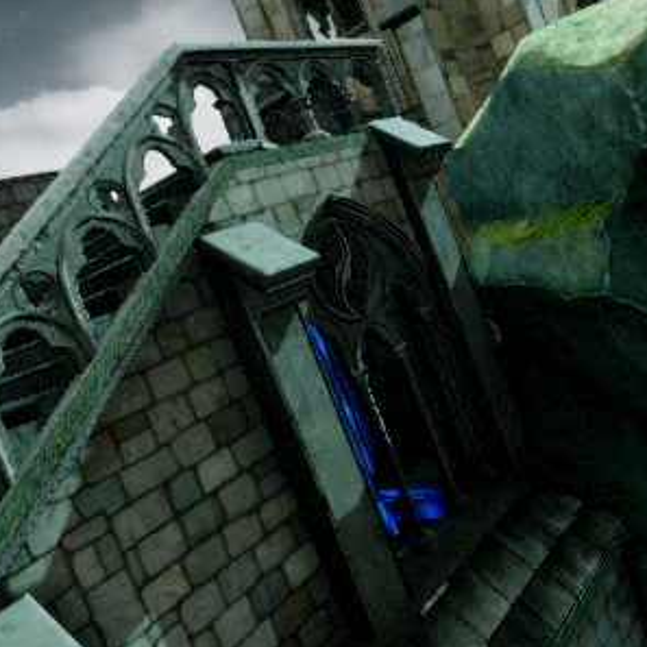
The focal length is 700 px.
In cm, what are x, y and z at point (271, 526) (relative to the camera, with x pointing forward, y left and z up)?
(762, 44, -199)

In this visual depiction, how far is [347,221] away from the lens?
29.8ft

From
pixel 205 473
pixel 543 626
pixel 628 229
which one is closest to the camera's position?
pixel 628 229

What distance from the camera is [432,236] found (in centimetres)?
956

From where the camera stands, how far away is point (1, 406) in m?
7.69

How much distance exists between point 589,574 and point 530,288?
4.57 metres

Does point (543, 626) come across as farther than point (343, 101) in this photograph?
No

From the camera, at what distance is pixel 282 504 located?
7738mm

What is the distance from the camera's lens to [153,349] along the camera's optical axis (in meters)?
7.14

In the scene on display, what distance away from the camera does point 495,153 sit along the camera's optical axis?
660 centimetres

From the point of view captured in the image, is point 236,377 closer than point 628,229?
No

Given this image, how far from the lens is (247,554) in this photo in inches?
292

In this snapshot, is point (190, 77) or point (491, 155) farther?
point (190, 77)

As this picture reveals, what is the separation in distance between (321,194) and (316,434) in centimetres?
289

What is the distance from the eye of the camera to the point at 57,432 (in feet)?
20.6

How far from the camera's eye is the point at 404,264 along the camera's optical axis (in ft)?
31.6

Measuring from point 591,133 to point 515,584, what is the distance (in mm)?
5965

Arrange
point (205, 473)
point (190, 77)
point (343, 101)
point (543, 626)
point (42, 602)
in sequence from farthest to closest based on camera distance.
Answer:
point (343, 101) → point (543, 626) → point (190, 77) → point (205, 473) → point (42, 602)

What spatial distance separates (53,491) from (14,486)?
352 millimetres

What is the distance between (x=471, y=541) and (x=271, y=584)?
105 inches

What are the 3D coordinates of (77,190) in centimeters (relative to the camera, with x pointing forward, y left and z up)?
(678, 214, 124)

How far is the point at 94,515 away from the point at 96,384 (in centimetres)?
107

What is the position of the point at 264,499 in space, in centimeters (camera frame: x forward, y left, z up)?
(762, 51, -174)
